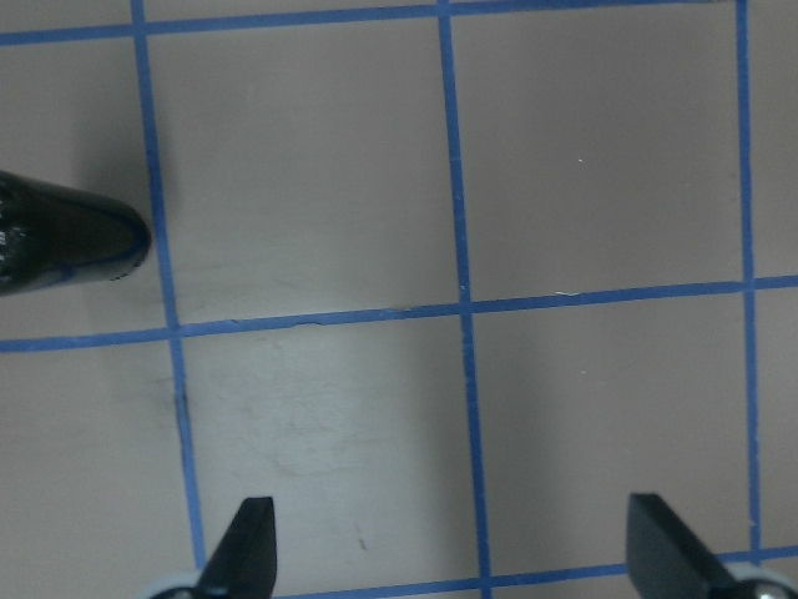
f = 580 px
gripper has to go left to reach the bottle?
yes
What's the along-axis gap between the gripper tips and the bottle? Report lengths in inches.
About 7.6 inches along the axis.
